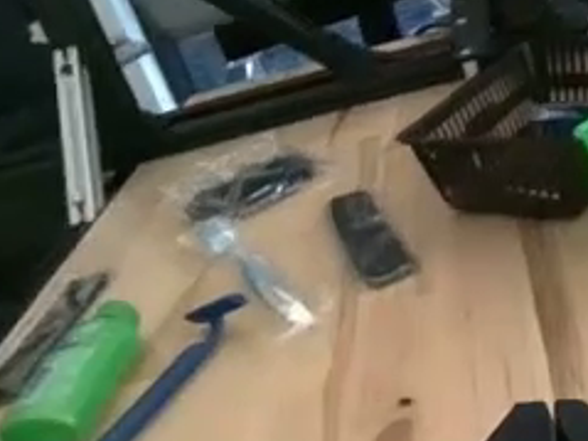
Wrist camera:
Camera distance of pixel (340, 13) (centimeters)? Maybe 104.3 centimeters.
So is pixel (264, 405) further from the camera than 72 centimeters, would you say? no
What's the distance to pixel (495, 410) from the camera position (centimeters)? Roughly 30.1 centimeters.
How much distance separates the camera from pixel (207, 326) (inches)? Around 17.5 inches.
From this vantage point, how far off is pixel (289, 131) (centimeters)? Maybe 70.6 centimeters.
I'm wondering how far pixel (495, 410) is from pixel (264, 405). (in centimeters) That's roughly 10.9 centimeters.
